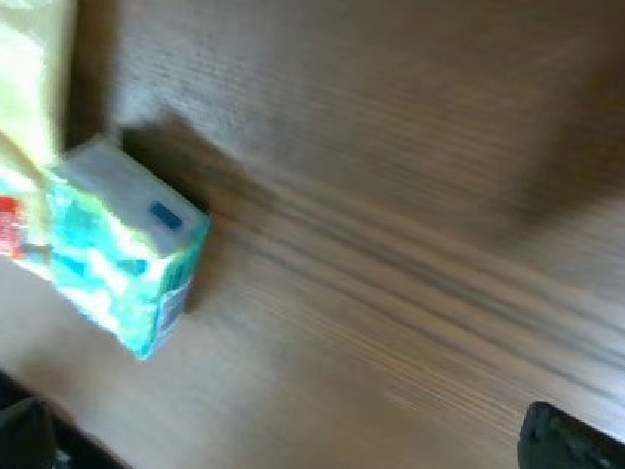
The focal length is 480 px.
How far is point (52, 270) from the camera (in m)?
0.19
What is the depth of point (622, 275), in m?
0.10
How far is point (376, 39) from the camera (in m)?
0.10
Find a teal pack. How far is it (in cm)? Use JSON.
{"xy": [129, 230], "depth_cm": 15.1}
